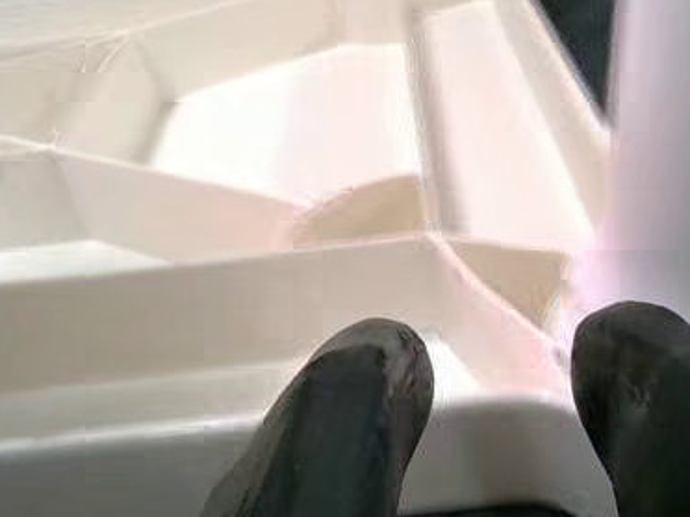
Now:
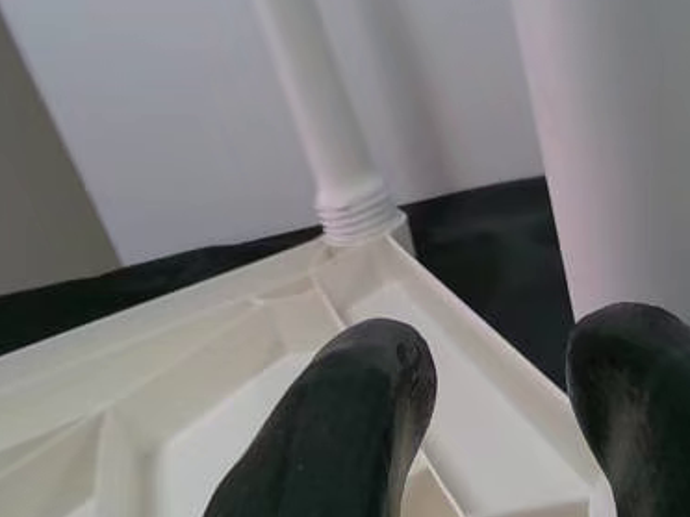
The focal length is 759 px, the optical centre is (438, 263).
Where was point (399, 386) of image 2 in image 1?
on the gripper
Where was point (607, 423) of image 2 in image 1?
on the gripper
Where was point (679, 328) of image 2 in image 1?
on the gripper
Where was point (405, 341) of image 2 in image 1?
on the gripper
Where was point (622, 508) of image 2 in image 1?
on the gripper
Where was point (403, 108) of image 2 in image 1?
out of view
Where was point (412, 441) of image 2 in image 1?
on the gripper
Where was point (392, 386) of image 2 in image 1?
on the gripper
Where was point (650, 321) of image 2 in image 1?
on the gripper
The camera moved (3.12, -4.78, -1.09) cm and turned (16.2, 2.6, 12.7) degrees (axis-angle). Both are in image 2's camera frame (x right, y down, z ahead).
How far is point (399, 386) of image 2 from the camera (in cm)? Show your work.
In image 1: it moves with the camera, so can't triangulate
Depth ≈ 7.8 cm
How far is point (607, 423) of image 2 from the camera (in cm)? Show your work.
In image 1: it moves with the camera, so can't triangulate
Depth ≈ 8.6 cm
